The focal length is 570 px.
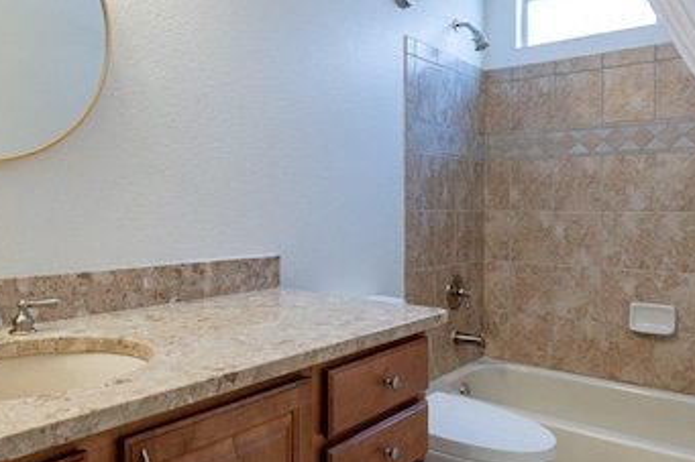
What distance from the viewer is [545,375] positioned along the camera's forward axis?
9.88 feet

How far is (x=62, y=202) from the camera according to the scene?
1.23 meters

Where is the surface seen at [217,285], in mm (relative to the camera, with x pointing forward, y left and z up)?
(1591, 376, -155)

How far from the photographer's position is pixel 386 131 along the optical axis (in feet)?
7.71

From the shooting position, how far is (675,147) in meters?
2.75

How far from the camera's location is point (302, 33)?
191 centimetres

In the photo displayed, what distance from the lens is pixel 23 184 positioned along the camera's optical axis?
115cm

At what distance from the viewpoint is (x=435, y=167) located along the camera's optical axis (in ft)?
8.87

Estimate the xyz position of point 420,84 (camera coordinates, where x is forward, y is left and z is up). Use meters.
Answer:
(2.57, -0.31, 0.65)

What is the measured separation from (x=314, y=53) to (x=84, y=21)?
2.90 ft

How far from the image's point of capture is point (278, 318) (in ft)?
4.31

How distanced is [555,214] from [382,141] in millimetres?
1151

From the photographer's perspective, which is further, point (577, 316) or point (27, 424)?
point (577, 316)

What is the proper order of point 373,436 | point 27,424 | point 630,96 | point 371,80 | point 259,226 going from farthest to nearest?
1. point 630,96
2. point 371,80
3. point 259,226
4. point 373,436
5. point 27,424

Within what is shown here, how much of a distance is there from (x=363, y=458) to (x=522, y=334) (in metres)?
2.05

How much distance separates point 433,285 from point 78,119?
5.99 ft

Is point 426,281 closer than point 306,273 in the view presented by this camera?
No

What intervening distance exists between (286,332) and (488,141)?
91.0 inches

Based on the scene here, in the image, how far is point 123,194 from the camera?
1359mm

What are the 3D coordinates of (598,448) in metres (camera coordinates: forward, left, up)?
(2.32, -0.90, -0.80)

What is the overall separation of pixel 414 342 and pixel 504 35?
2249mm

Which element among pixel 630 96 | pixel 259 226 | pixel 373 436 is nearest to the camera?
pixel 373 436

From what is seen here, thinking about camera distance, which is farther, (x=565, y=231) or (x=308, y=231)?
(x=565, y=231)
